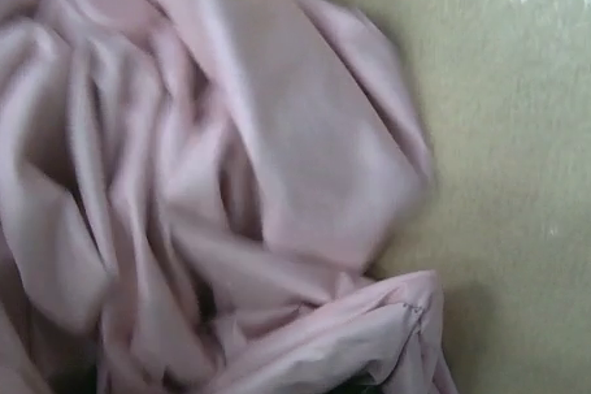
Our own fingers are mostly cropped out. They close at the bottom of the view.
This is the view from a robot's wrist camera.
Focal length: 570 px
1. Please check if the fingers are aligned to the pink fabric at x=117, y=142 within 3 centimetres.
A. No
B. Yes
A. No
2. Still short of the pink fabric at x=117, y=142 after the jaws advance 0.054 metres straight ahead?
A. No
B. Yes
A. No
